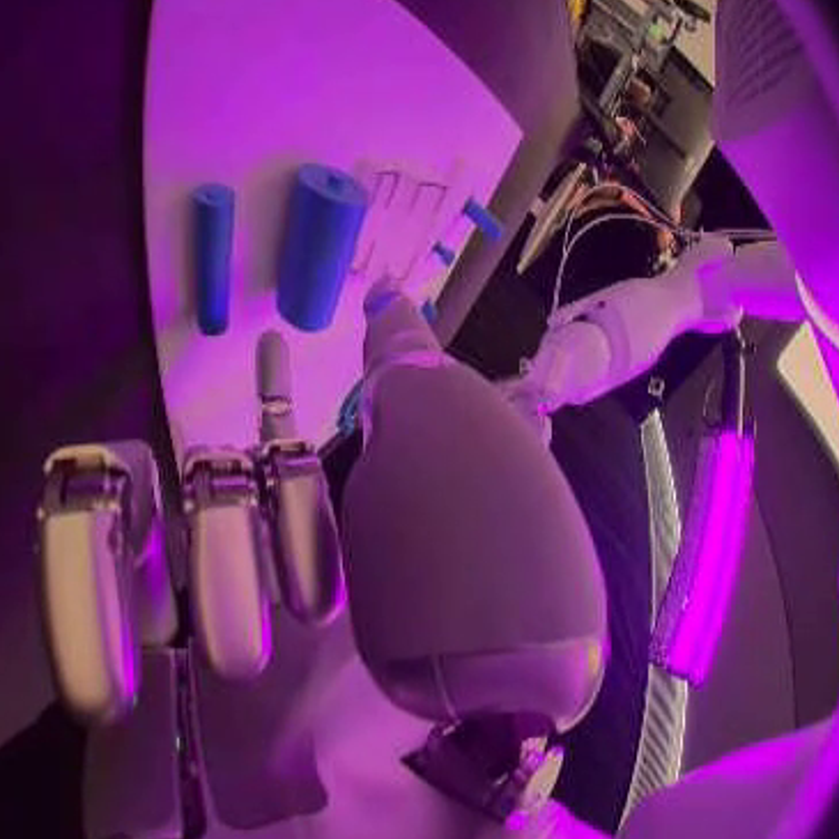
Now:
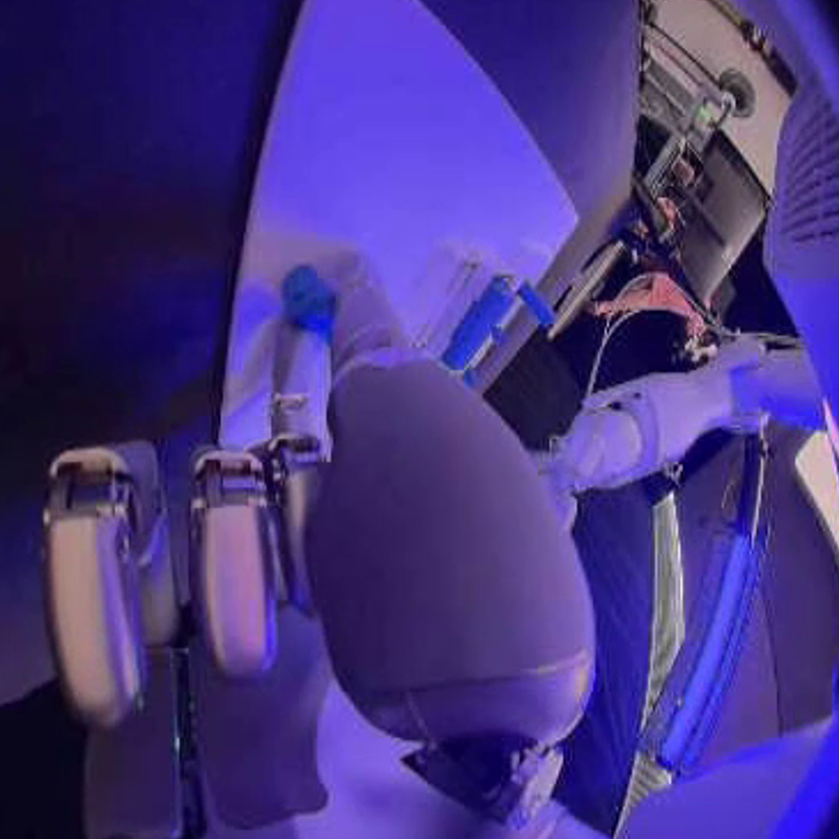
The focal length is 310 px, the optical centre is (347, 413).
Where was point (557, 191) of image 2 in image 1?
[490, 102]
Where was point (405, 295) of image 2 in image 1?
hidden
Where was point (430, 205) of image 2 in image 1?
[340, 119]
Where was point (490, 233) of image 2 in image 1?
[418, 146]
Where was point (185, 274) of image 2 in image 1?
[97, 222]
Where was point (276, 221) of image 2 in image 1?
[176, 155]
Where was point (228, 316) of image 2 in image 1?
[147, 257]
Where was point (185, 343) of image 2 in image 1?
[109, 292]
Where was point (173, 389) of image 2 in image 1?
[107, 342]
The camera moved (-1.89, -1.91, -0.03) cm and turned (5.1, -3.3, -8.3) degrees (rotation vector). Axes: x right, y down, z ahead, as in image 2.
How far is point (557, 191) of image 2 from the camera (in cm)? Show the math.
Match in image 1: (490, 102)
Lens distortion: too large to triangulate
Depth by eye: about 19.4 cm
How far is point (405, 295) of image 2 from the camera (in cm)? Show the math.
Match in image 1: hidden, so can't triangulate
Depth by eye: about 16.3 cm
